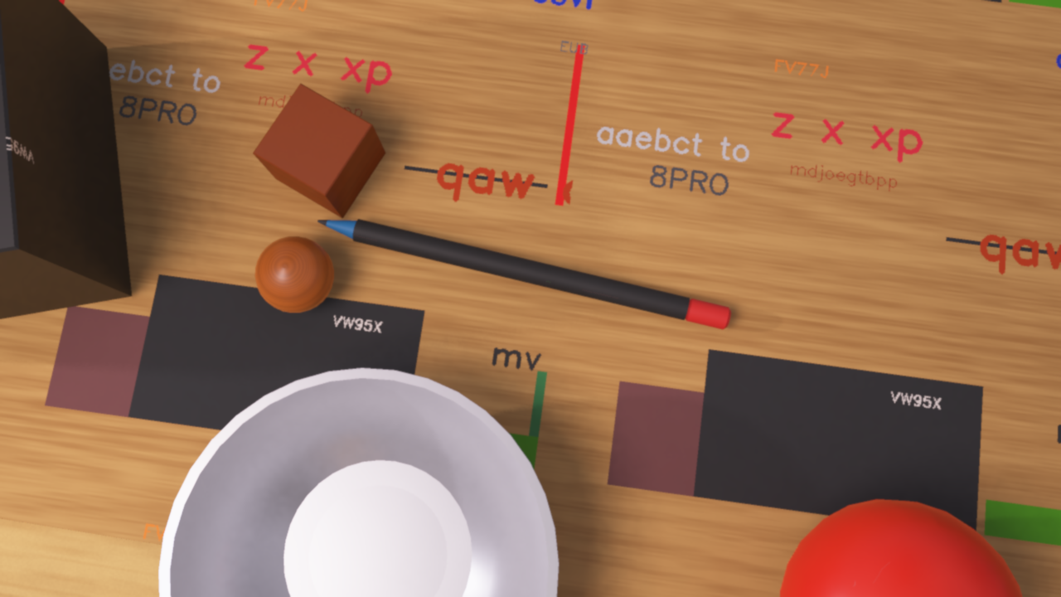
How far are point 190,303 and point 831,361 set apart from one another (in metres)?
0.226

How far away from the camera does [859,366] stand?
315 millimetres

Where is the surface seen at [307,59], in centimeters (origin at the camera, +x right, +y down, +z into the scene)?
(-8.3, -8.9, 33.5)

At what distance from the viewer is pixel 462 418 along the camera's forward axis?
0.282m

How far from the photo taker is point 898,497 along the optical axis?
1.006 ft

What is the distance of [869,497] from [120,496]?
254 millimetres

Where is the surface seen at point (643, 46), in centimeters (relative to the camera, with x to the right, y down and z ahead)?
(4.2, -9.4, 33.6)

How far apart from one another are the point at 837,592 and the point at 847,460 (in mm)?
68

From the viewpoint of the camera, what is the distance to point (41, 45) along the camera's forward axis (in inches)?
11.13

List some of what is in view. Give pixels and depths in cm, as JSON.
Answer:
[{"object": "ball", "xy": [294, 274], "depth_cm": 29.5}]

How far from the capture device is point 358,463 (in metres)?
0.305

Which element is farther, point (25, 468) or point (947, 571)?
point (25, 468)

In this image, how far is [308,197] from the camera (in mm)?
323

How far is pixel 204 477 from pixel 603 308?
0.142m

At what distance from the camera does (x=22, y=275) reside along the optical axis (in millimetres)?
272

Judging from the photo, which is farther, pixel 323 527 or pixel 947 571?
pixel 323 527

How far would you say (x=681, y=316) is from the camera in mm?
311

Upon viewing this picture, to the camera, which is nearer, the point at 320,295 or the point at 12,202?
the point at 12,202
